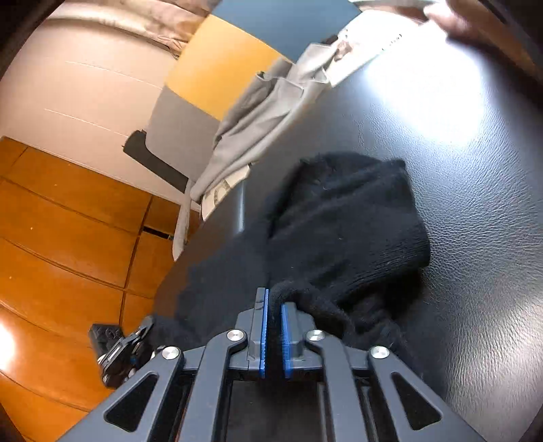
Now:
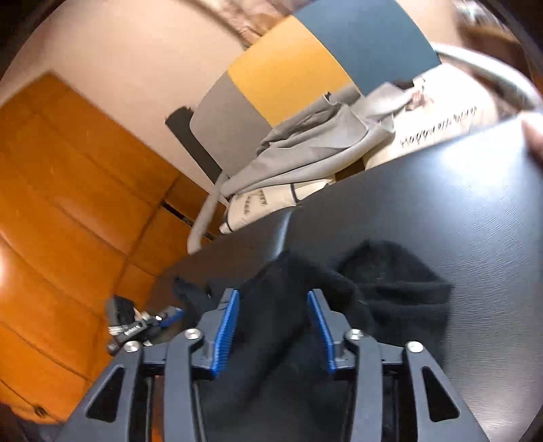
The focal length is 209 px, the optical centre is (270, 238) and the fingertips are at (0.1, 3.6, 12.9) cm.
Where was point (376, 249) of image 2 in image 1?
[312, 162]
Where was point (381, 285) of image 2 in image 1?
[327, 188]
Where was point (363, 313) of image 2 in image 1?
[313, 223]
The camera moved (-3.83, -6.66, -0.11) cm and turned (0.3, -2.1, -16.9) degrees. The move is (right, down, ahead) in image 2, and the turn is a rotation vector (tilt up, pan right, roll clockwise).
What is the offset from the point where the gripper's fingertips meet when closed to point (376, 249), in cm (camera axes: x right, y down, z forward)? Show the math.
Same point in image 1: (312, 162)
Lens distortion: small
With the camera's turn undone = (312, 162) rotated by (-0.3, 2.1, 16.9) degrees = (340, 179)
Disparity in y = 179 − 249 = -70 px
Pixels from centre = 179 − 238 = -59 px
Depth = (focal length × move down − pixels from centre × move ahead) / disparity = (209 × (-6.66) − (-59) × (-0.11)) / (-70) = (-1391.94 − 6.49) / (-70) = -1398.43 / (-70) = 20.0 cm
Right of the camera ≈ 11.2 cm
Down from the camera ≈ 1.1 cm
Offset = (right, down, depth) − fingertips = (11.2, 1.1, 20.0) − (0.1, 3.6, 12.9) = (11.1, -2.5, 7.1) cm
If I closed now, would that point be between the fingertips? no
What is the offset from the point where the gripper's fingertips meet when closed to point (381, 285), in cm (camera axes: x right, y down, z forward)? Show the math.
Same point in image 1: (327, 188)
Lens distortion: too large to triangulate
Depth ≈ 17.5 cm
Right of the camera ≈ 10.5 cm
Down from the camera ≈ 4.4 cm
Offset = (right, down, depth) − fingertips = (10.5, 4.4, 17.5) − (0.1, 3.6, 12.9) = (10.4, 0.8, 4.6) cm
If I closed now, would that point be between the fingertips? no
